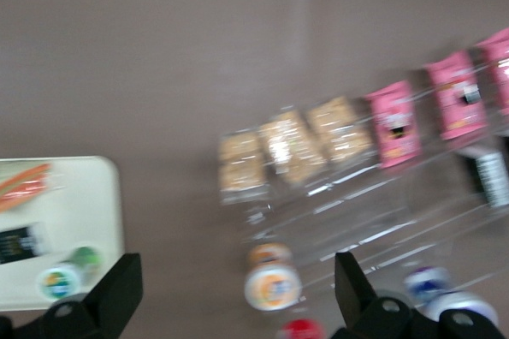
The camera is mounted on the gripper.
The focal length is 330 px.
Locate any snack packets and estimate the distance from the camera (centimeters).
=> 284,146, 52.6 cm
